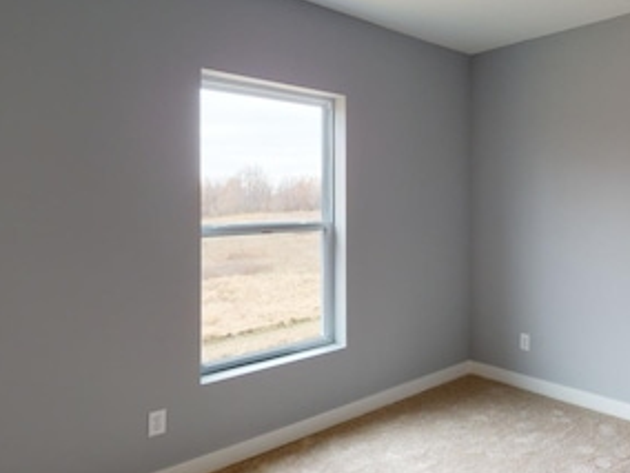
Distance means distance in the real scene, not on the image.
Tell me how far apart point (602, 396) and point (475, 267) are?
1326mm

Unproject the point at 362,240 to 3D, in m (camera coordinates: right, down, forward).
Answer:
(0.34, 0.03, 3.53)

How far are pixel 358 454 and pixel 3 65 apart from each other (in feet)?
7.75

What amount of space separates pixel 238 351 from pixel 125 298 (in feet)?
2.34

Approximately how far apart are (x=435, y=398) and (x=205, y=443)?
1.59m

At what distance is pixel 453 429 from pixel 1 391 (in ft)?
7.30

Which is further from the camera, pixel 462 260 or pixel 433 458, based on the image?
pixel 462 260

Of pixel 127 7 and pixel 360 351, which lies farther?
pixel 360 351

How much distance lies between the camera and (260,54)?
10.1 feet

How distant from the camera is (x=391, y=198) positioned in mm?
3674

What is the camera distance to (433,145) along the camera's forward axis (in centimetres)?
391

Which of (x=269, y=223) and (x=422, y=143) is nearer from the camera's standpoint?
(x=269, y=223)

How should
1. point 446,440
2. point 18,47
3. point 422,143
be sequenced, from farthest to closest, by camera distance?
point 422,143, point 446,440, point 18,47

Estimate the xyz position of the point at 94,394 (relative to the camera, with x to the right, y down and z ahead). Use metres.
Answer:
(-0.92, 0.69, 2.62)

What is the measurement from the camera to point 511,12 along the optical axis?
3176 mm

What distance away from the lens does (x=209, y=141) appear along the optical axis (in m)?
3.01

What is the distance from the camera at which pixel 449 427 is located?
126 inches

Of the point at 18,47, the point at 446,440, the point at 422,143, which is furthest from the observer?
the point at 422,143

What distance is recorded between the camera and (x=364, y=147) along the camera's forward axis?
3.54 metres

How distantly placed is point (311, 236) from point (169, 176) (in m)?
0.98

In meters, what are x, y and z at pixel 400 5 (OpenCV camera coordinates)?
(0.53, -1.33, 3.20)

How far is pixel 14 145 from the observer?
8.00 feet

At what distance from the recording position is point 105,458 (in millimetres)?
2641
